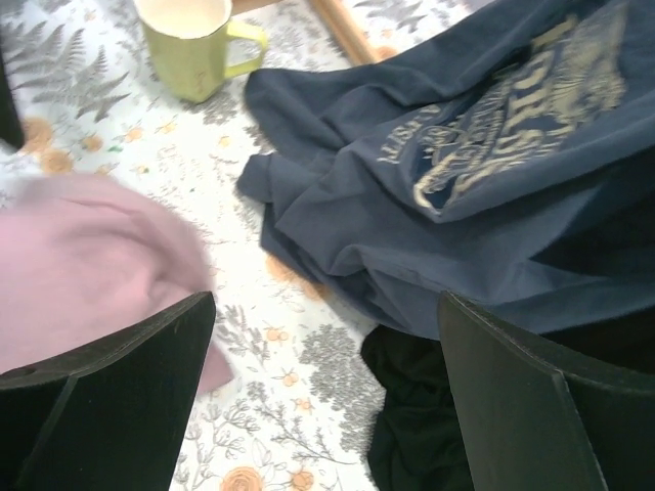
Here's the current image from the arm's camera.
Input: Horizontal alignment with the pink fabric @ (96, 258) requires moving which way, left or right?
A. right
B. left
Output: B.
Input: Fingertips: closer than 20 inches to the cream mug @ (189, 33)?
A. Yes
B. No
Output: A.
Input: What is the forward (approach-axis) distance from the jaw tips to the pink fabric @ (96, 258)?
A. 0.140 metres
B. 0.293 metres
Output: A.
